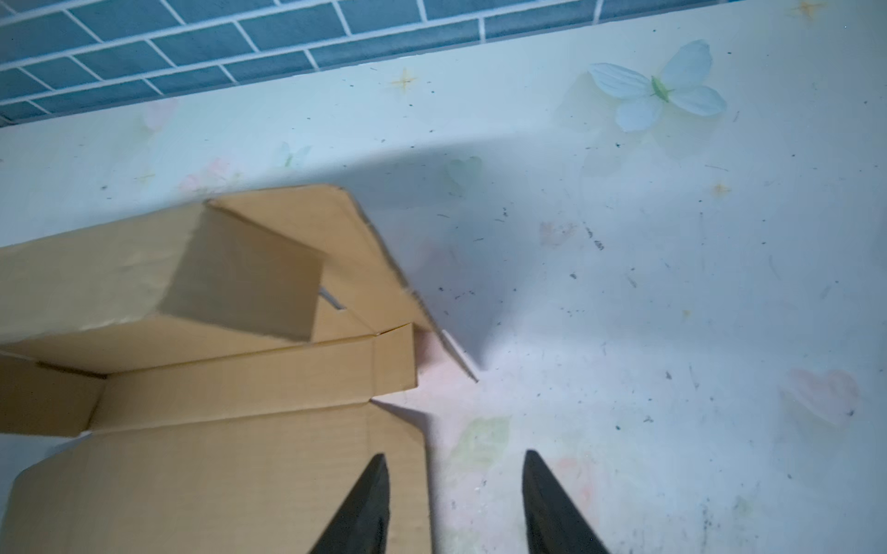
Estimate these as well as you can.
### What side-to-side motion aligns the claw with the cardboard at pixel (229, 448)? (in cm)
18 cm left

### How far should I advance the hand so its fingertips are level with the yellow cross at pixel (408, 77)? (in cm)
approx. 35 cm

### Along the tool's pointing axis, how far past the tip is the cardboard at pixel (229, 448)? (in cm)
approx. 11 cm

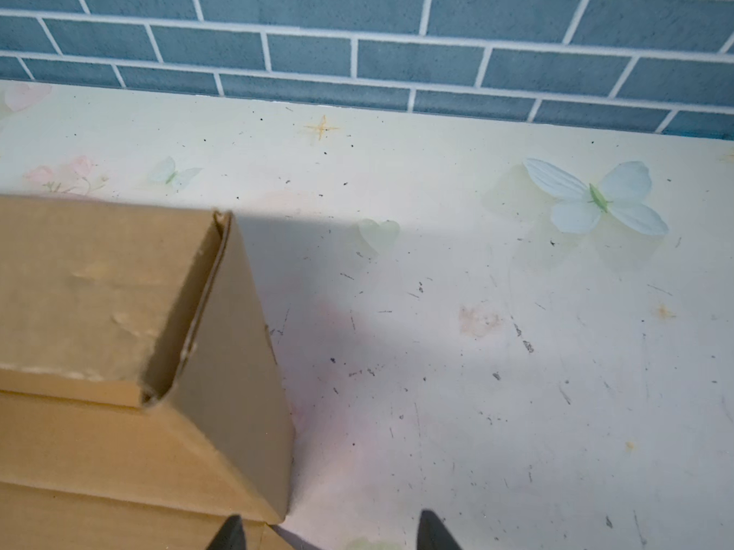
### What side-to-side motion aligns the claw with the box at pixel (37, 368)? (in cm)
7 cm left

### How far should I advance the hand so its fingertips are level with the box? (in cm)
approx. 1 cm

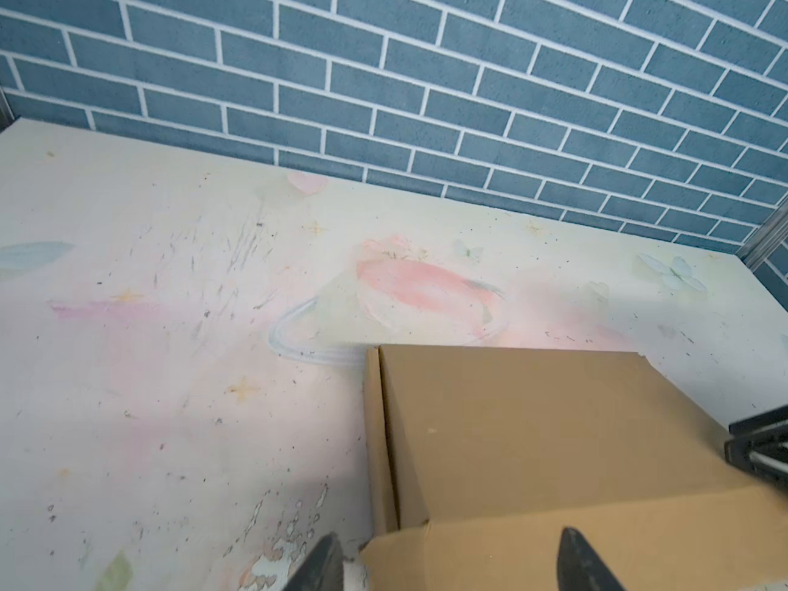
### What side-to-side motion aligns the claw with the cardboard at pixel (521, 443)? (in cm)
5 cm right

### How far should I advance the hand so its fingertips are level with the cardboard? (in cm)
approx. 14 cm

